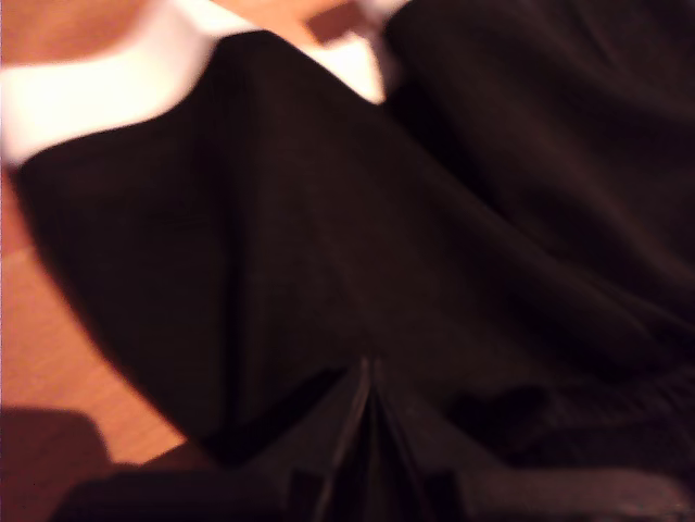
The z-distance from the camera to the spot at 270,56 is one hundred seventy-one millimetres.
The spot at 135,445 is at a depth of one hundred fifty-two millimetres.
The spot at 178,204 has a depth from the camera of one hundred sixty millimetres.
